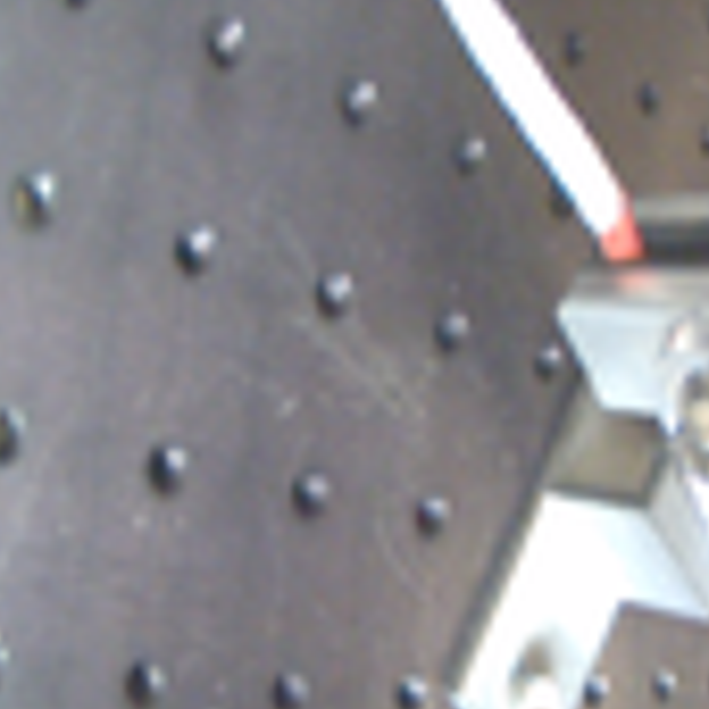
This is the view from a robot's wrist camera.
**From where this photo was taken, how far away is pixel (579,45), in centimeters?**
17.1

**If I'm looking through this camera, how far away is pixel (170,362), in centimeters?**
12.4

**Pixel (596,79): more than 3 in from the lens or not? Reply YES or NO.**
YES.

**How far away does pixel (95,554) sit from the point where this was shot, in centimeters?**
11.8

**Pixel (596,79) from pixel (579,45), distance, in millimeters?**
6

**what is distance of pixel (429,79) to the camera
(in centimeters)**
14.8

